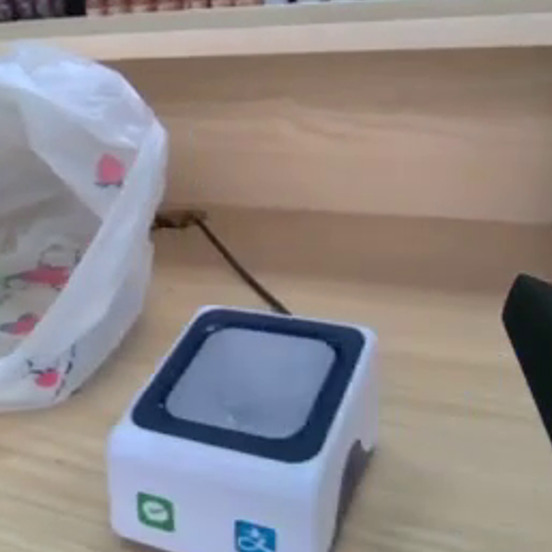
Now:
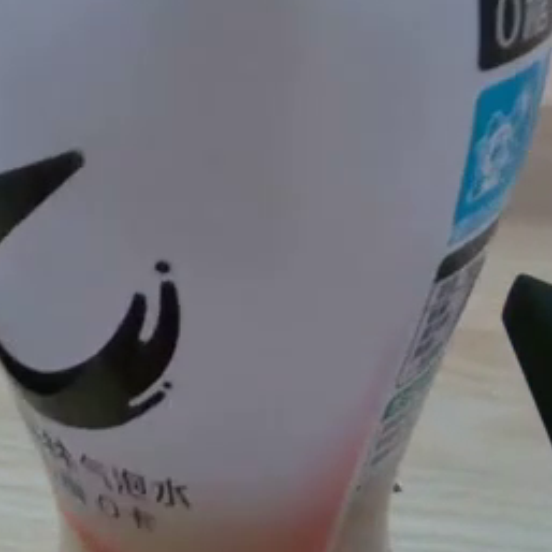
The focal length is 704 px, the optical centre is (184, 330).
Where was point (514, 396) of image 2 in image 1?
out of view
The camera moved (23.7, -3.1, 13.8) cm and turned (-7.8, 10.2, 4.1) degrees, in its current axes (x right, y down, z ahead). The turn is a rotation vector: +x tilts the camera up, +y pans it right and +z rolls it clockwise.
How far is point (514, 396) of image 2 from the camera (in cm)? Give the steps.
In image 1: out of view, so can't triangulate
Estimated depth ≈ 23.0 cm
